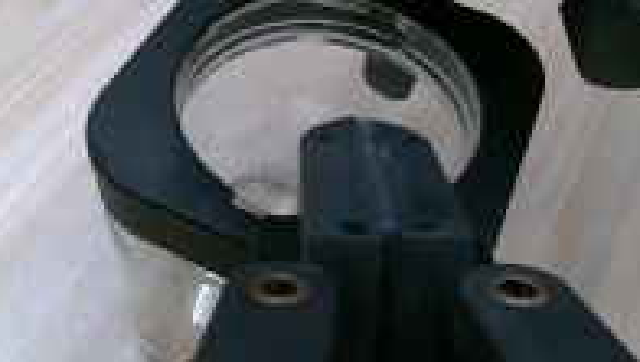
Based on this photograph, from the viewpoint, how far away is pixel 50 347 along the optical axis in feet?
0.60

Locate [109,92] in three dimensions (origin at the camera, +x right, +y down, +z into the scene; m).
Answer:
(-0.038, -0.016, 0.128)

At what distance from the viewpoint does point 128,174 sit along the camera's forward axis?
11.7 centimetres

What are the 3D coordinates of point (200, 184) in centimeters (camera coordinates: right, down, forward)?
(-1.9, 0.1, 11.3)

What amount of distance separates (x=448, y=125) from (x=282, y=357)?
3.91 inches

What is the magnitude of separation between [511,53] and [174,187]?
0.257 feet

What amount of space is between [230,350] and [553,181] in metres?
0.19

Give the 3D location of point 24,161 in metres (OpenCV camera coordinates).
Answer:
(-0.090, -0.006, 0.215)

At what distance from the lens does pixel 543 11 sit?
0.939ft

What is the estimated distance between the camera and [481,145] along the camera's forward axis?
13.5 cm

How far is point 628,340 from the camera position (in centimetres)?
20.2

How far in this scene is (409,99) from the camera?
16.3 centimetres

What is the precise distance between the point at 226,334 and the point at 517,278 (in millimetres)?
31

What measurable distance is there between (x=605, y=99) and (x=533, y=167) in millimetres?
47

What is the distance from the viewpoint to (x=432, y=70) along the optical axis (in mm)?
155

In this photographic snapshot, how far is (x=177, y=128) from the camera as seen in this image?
12.4 cm

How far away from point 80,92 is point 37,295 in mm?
74

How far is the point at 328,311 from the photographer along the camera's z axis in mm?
70
